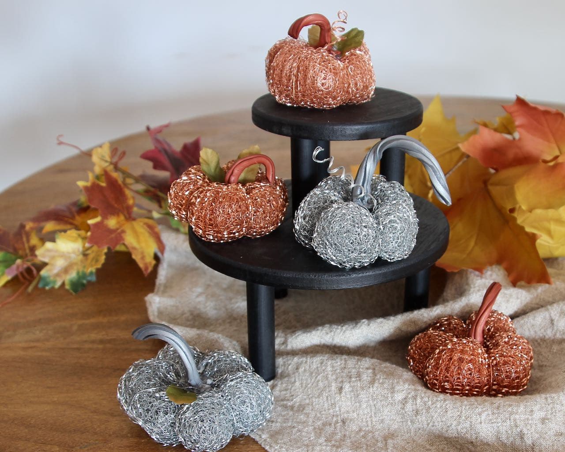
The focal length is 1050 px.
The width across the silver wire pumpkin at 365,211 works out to 10.0 centimetres.
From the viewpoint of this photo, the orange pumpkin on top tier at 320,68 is 80.0 centimetres away.
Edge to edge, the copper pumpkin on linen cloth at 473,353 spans 8.4 centimetres.
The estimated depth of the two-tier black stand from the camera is 86.4 centimetres.
